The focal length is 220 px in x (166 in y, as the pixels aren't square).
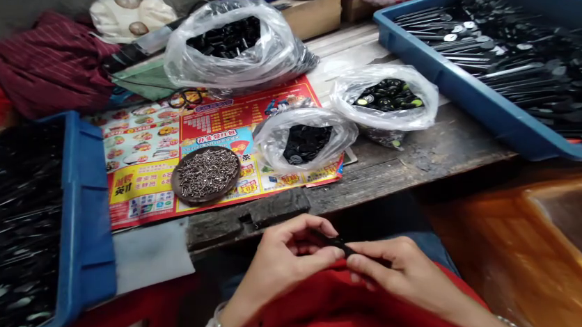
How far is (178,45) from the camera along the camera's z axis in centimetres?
30.4

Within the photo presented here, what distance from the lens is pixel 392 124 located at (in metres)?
0.29

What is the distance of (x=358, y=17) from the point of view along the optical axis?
440 mm

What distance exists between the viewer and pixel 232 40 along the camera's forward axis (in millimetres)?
312

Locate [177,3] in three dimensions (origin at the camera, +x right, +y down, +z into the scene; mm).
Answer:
(-250, -457, 401)

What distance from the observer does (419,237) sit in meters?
0.40

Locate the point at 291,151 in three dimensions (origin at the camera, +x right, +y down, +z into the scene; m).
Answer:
(0.001, -0.025, 0.350)

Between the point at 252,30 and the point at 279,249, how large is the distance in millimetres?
414

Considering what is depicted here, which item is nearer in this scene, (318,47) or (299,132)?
(299,132)

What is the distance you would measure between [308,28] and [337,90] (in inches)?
10.68

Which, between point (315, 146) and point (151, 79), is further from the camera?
point (151, 79)

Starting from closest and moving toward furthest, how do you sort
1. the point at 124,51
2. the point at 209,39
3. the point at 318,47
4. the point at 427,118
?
the point at 427,118 < the point at 209,39 < the point at 124,51 < the point at 318,47

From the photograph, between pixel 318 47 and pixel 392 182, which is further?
pixel 318 47

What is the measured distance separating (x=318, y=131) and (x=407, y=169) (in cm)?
15.2

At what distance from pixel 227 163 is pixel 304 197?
0.475 feet

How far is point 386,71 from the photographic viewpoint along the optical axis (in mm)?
295

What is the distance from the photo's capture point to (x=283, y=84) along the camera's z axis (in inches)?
16.88

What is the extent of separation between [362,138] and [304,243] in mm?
216

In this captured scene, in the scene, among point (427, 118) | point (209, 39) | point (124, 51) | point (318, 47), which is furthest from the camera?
point (318, 47)

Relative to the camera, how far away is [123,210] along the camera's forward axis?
40.2 cm

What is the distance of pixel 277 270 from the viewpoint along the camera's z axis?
0.24 meters

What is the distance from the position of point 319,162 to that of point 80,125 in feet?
1.50

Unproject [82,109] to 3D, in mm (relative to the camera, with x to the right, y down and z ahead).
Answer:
(-434, -148, 445)
